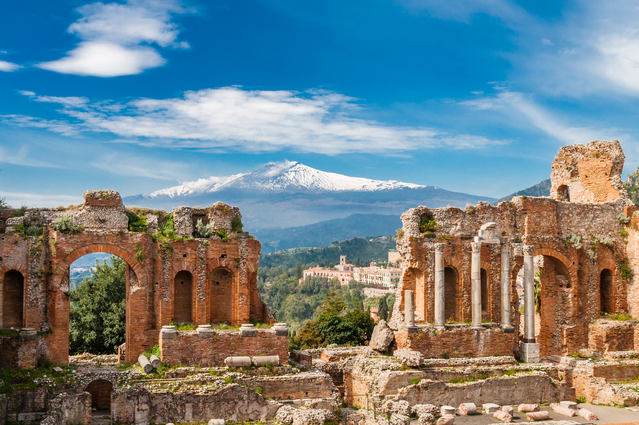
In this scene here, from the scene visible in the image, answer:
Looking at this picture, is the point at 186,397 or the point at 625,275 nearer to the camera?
the point at 186,397

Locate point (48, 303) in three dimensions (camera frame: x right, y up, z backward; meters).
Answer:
(-10.81, -3.62, -23.19)

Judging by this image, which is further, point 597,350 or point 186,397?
point 597,350

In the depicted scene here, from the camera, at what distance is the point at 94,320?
1286 inches

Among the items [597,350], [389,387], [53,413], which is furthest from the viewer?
[597,350]

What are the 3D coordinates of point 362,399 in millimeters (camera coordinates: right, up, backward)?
(1830, -7926, -24672)

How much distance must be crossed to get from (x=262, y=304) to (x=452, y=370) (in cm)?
902

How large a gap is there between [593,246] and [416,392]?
1351cm

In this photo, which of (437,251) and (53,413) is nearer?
(53,413)

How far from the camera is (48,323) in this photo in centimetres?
2316

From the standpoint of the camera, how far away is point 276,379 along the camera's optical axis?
22.8 metres

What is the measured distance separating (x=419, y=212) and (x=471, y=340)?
21.0ft

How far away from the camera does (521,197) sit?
2964 cm

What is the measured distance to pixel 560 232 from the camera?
30.1 metres

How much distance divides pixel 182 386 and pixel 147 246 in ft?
20.0

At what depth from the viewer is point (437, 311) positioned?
87.5ft

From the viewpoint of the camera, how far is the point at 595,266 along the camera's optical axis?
30.5 meters

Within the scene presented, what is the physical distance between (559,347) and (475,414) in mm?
9041

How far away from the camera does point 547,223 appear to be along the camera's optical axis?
29750 mm

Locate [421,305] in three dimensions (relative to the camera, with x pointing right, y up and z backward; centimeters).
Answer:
(492, -451, -2814)

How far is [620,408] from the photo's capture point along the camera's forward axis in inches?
982

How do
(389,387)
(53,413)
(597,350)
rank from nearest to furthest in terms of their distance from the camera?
(53,413)
(389,387)
(597,350)

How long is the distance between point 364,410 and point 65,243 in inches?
541
